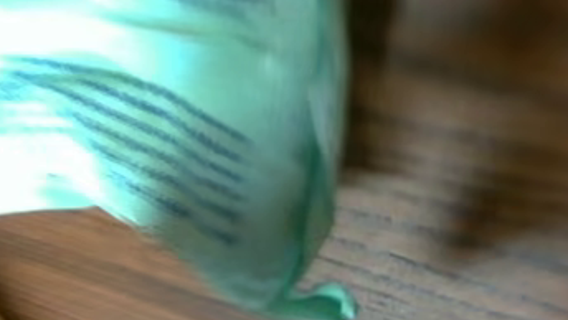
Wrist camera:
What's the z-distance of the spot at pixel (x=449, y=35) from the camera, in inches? 3.5 in
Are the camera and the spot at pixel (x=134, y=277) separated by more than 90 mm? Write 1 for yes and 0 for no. 1
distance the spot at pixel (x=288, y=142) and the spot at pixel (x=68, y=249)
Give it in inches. 3.6 in
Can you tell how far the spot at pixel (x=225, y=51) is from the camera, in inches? 3.0 in
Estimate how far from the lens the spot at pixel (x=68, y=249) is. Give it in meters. 0.145 m
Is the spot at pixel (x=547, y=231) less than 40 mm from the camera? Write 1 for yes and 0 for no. 0
